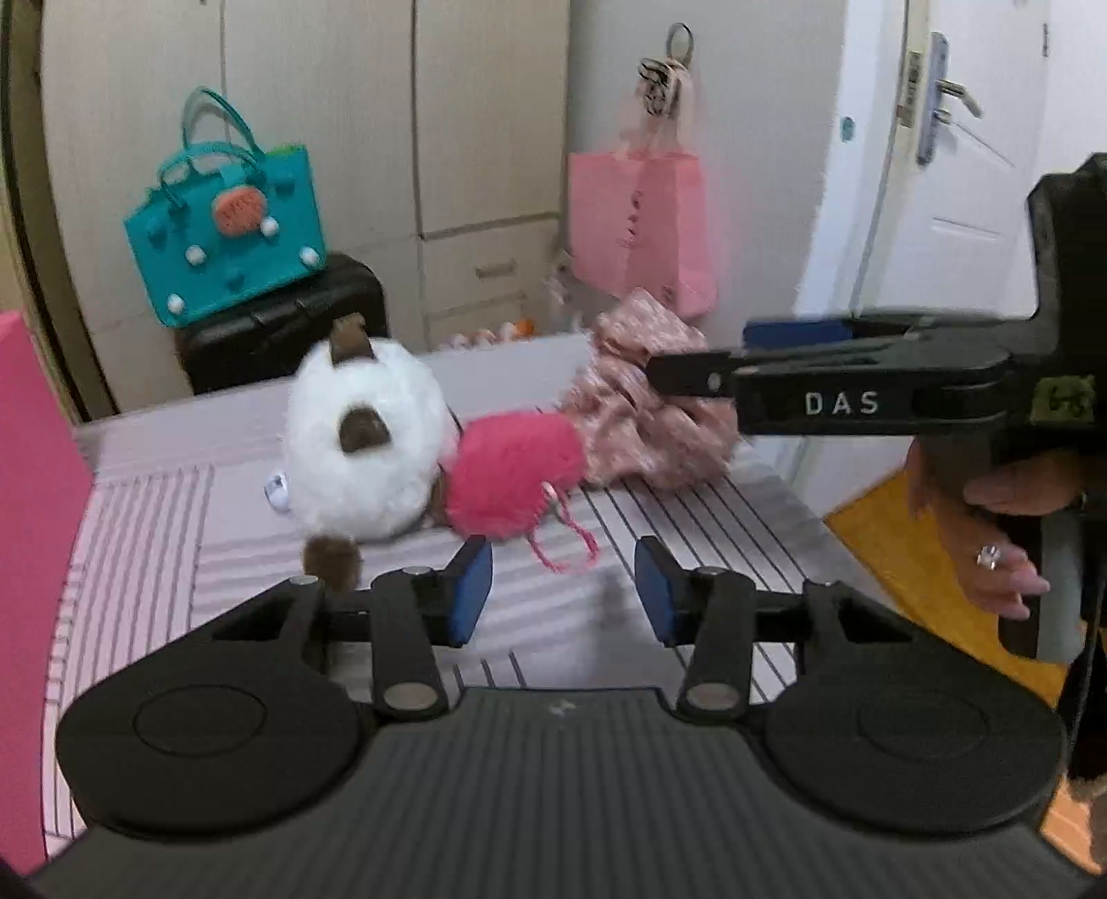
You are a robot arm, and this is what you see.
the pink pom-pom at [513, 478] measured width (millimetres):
57
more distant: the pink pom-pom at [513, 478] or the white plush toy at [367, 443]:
pink pom-pom
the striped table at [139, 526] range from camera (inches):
7
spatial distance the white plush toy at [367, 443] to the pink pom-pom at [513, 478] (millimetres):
57
